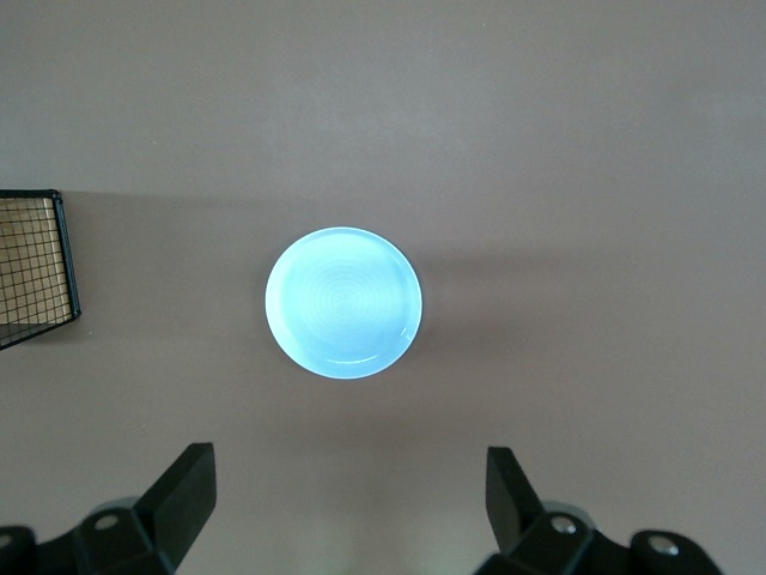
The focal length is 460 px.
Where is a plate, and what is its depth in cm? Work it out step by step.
Pixel: (344, 303)
Endpoints: (288, 247), (399, 358)
Span in the image = √((399 − 288)² + (358 − 247)²) = 157 px
True span ≈ 18.8 cm
Depth = focal length × true span / span in the image = 460 × 18.8 / 157 = 55.1 cm
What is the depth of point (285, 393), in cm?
59.4
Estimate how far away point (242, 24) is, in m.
0.503
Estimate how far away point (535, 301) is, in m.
0.559
